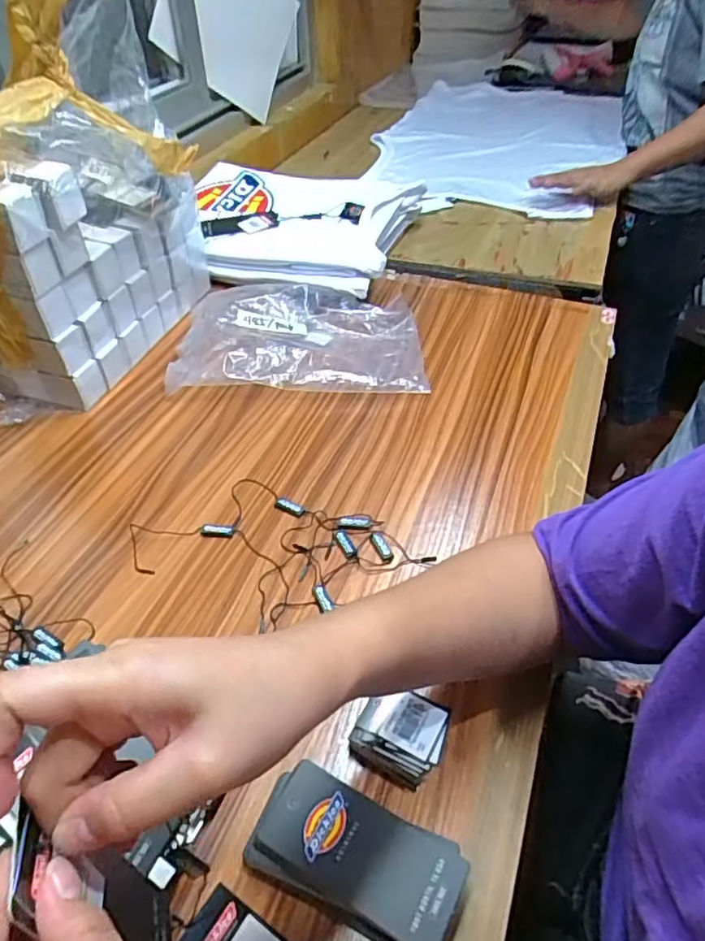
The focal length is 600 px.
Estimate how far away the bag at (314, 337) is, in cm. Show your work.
Edge pixels: (169, 362), (424, 364)
Real span: about 29.7 cm
Span in the image = sqrt((424 - 169)^2 + (364 - 362)^2) = 255 px
Distance from the camera = focal length * real span / span in the image = 600 * 29.7 / 255 = 69.9 cm
